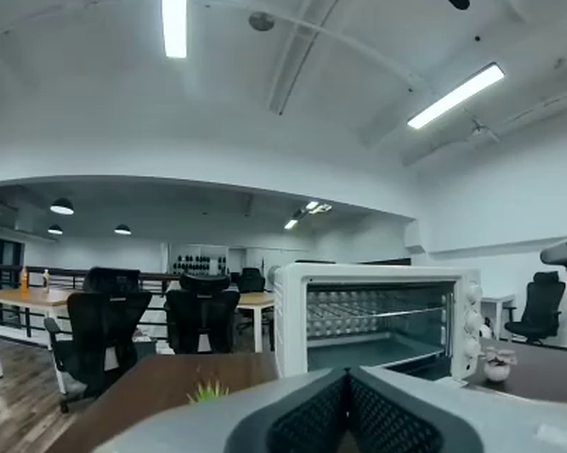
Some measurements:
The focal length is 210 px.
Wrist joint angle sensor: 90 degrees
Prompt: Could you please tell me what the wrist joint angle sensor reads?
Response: The wrist joint angle sensor reads 90 degrees.

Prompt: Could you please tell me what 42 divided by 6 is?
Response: It is 7

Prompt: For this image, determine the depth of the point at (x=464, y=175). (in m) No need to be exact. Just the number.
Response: 2.5

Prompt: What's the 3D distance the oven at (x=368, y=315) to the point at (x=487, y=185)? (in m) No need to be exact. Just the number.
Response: 3.2

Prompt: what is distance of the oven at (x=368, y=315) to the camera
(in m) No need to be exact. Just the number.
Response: 0.5

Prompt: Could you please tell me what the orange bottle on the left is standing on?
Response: A wooden-topped table

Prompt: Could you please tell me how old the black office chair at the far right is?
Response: Can't tell from the photo

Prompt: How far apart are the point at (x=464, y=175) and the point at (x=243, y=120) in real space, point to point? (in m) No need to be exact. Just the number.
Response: 3.4

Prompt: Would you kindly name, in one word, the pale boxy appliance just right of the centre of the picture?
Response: Oven

